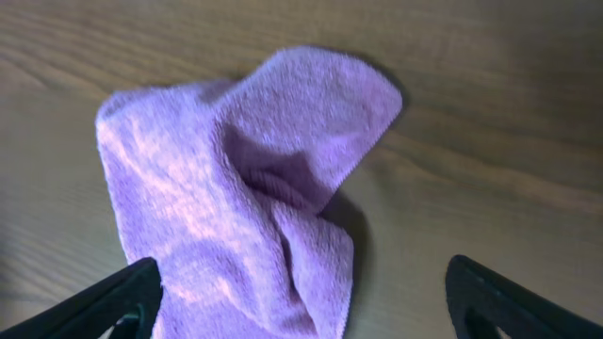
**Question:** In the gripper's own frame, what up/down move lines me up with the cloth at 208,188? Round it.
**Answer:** Down: 3 centimeters.

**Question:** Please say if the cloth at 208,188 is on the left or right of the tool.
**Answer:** Left.

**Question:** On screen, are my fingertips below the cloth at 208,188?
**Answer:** Yes.

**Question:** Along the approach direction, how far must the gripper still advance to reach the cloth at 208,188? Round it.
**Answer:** 12 centimeters.

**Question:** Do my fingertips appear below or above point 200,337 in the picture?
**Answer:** Above.

